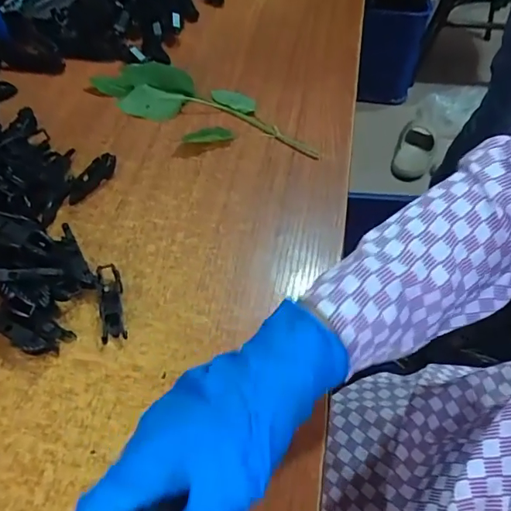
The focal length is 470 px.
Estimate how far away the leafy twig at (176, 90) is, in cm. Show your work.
Endpoints: (91, 78), (318, 158)
Physical size ~ 29.0 cm
Apparent size = sqrt((318 - 91)**2 + (158 - 78)**2) = 241 px
Distance = focal length * physical size / apparent size = 470 * 29.0 / 241 = 56.6 cm
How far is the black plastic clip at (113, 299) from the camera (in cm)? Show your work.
Endpoints: (107, 264), (114, 338)
Physical size ~ 6.4 cm
Apparent size = sqrt((114 - 107)**2 + (338 - 264)**2) = 74 px
Distance = focal length * physical size / apparent size = 470 * 6.4 / 74 = 40.6 cm
